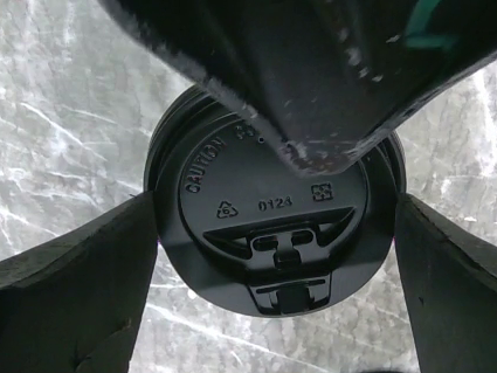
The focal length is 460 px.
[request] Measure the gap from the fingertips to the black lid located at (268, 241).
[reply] 1.3 centimetres.
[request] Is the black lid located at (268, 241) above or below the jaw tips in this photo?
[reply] Below.
